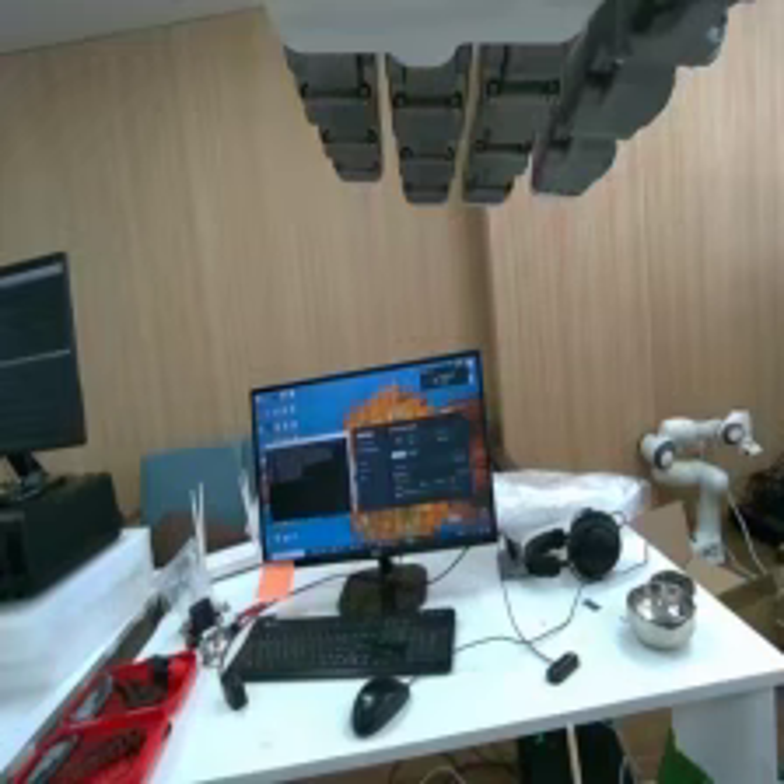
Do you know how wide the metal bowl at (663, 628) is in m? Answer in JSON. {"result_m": 0.106}
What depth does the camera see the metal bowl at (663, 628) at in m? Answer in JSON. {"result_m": 0.793}
